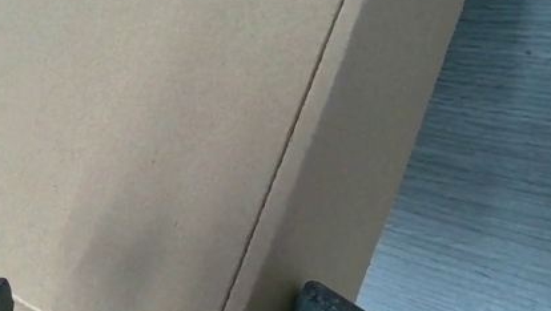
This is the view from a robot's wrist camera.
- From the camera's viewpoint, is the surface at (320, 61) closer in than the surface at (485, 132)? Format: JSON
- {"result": true}
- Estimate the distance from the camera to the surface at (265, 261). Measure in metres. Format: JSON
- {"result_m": 0.13}
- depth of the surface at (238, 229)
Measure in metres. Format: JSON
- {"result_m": 0.14}
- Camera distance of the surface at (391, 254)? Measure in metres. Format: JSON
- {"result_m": 0.26}
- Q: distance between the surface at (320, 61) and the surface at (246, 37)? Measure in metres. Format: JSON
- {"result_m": 0.02}
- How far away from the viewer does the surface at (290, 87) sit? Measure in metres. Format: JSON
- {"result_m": 0.14}
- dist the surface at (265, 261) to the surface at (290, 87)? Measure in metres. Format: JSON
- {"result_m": 0.04}
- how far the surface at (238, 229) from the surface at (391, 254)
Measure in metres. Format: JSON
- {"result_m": 0.14}
